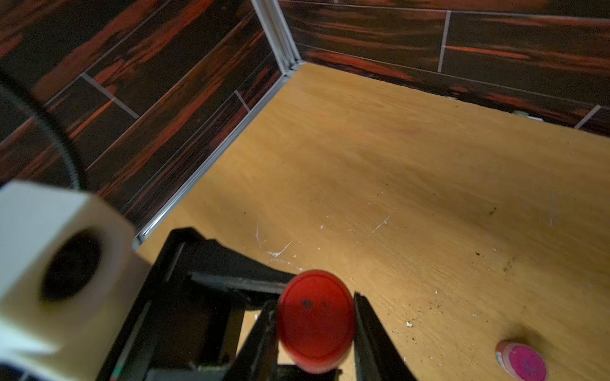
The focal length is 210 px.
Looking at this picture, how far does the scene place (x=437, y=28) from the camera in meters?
0.358

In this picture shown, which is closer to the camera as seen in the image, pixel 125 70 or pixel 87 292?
pixel 87 292

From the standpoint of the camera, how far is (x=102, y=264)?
68 mm

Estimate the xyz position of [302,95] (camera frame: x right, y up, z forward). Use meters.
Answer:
(-0.017, 0.235, 0.576)

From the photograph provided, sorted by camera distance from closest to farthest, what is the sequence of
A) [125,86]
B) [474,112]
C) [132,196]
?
[474,112] → [125,86] → [132,196]

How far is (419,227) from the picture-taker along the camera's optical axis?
34.1 centimetres

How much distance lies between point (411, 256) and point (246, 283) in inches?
11.44

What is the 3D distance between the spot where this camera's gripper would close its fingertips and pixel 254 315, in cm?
32.3

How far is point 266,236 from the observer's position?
0.425 m

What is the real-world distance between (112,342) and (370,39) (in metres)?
0.558

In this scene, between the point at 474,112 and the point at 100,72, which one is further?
the point at 100,72

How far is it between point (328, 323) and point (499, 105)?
19.75 inches

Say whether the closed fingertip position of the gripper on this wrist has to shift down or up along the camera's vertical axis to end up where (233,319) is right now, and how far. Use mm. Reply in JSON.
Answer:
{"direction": "down", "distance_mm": 30}

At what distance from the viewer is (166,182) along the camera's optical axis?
0.619 m

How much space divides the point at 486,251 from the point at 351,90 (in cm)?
40.9

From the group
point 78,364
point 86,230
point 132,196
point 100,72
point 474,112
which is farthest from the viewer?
point 132,196

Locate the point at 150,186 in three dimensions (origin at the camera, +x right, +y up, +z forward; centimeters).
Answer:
(-44.1, 0.5, 59.3)

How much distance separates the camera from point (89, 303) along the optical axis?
0.065 meters

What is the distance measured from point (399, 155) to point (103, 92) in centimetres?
62.5

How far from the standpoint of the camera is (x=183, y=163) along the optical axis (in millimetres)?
632

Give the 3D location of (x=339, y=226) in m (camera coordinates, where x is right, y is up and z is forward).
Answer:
(0.055, -0.063, 0.385)

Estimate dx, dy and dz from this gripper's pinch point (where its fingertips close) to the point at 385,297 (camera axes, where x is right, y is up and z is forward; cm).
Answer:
(11.3, -10.0, 22.0)

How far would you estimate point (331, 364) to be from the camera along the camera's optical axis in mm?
78

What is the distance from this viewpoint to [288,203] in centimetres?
44.2

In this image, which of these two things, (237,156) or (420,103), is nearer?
(420,103)

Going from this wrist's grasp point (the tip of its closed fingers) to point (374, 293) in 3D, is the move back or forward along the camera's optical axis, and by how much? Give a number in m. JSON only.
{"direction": "forward", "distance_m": 0.227}

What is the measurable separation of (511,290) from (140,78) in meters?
0.766
